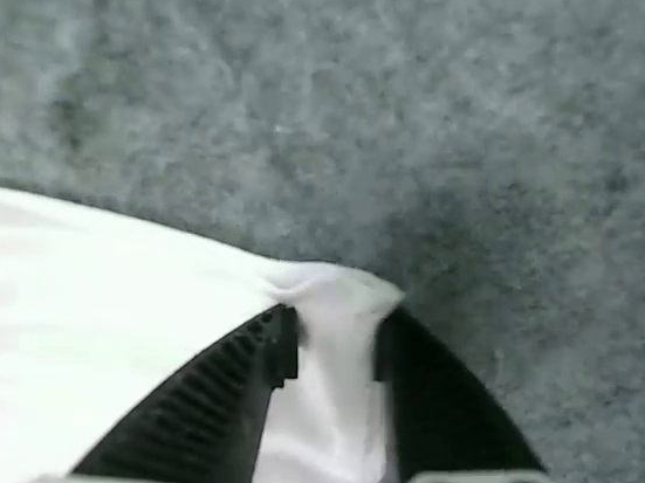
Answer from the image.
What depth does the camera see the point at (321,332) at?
12.3 cm
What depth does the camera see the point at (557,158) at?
10.1 cm
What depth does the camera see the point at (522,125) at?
9.8 cm
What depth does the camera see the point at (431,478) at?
7.7 cm
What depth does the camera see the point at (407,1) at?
9.0 cm
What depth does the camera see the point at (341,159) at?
10.3 cm
